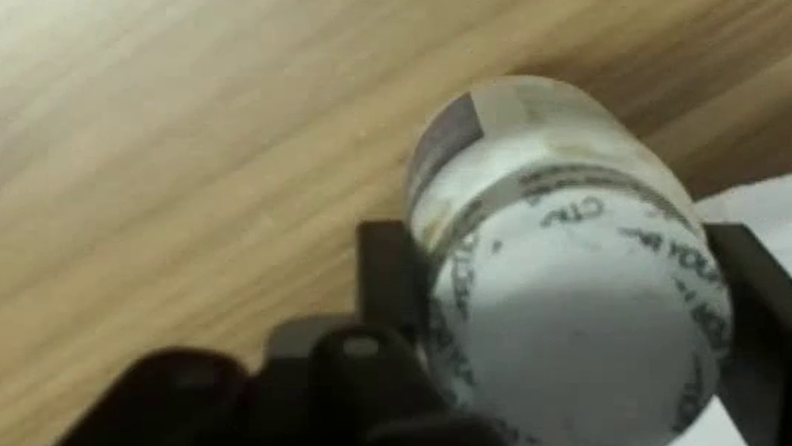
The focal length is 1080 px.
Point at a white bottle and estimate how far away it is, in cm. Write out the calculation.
Location: (580, 328)
Edge pixels: (431, 290), (708, 251)
Size in pixels = sqrt((708 - 431)^2 + (290 - 251)^2) = 280 px
Physical size: about 3.6 cm
Distance from the camera = focal length * physical size / size in pixels = 1080 * 3.6 / 280 = 13.9 cm
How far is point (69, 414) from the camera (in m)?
0.277
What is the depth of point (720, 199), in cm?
22.0
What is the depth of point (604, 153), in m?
0.157
